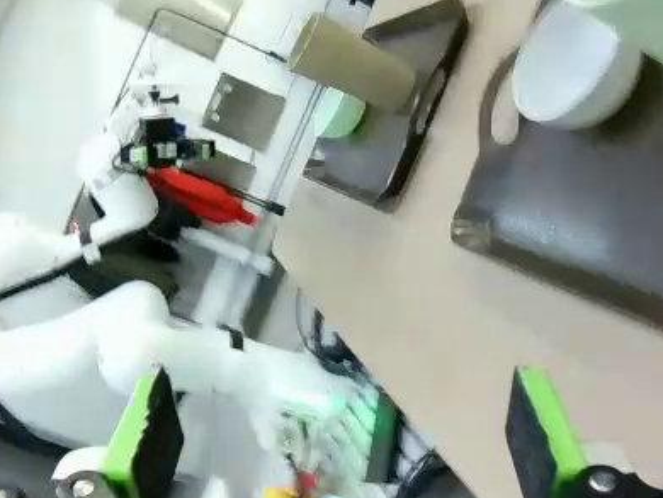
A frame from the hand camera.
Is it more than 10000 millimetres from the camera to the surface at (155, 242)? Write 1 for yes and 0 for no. 0
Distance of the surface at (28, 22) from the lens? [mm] Approximately 3740 millimetres.
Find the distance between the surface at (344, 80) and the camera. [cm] Roughly 75.3 centimetres from the viewpoint.
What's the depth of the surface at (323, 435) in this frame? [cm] Maybe 99.3 centimetres.
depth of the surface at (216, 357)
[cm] Roughly 97.2 centimetres.
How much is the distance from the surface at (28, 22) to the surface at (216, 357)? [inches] The distance is about 149.2 inches.
